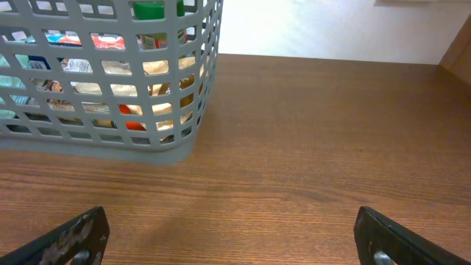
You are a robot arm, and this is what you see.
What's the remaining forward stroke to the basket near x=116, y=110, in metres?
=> 0.15 metres.
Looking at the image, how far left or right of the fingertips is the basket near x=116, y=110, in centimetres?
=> Left: 12 centimetres.
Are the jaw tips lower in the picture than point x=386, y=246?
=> No.
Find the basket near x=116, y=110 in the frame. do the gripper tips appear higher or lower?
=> Lower.
